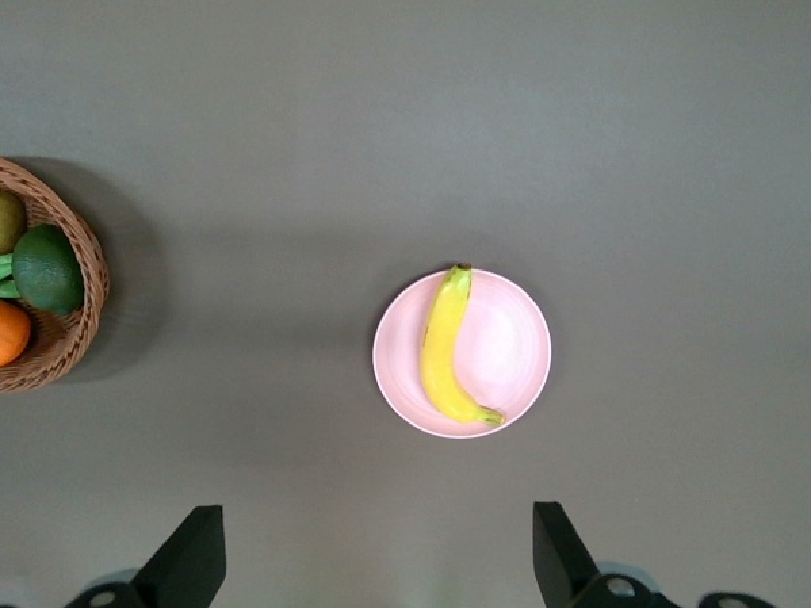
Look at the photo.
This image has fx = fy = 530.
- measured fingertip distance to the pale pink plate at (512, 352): 45 cm
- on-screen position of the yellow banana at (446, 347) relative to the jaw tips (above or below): above
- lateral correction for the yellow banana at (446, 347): right
